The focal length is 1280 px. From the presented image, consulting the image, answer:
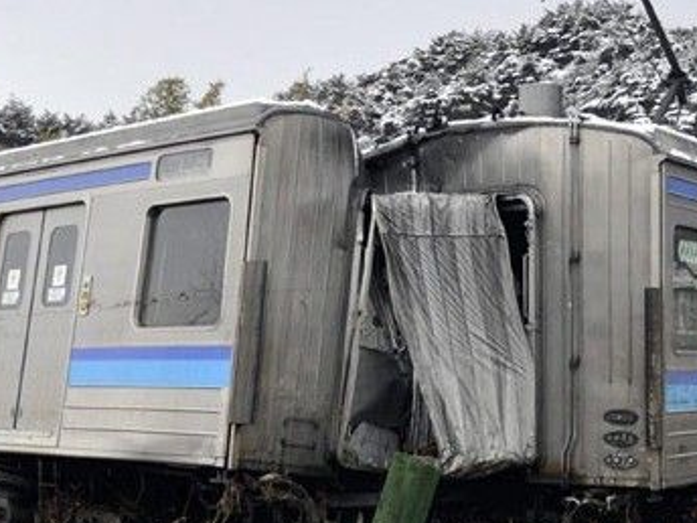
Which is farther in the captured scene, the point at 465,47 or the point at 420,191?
the point at 465,47

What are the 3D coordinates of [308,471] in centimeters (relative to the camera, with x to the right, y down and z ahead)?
(-23, 124, 749)

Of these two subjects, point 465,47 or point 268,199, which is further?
point 465,47

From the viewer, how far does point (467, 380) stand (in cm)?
758

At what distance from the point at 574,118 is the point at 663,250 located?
999 mm

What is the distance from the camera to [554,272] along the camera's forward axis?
26.0 ft

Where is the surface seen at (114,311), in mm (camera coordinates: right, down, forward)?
(-1446, 307, 7817)

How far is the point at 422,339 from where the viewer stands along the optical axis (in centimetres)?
762

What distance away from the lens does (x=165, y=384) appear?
7.37 m

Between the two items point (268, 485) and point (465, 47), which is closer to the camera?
point (268, 485)

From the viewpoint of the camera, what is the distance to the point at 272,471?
23.7 ft

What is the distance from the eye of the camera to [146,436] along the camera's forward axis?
7387mm

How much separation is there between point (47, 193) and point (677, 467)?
4.39m

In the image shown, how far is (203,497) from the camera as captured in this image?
7.71 meters

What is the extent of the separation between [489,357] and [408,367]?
0.51 metres

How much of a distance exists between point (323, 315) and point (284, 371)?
1.63 ft

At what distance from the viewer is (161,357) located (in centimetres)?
744

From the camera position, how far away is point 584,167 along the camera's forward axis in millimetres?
7994

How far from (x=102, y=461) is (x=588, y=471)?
9.77 feet

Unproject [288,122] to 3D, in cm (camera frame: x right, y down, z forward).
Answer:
(-35, -80, 747)

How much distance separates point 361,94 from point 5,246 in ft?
155

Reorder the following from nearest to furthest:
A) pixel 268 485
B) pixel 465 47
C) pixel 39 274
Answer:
pixel 268 485
pixel 39 274
pixel 465 47

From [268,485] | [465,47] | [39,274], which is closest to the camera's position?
[268,485]
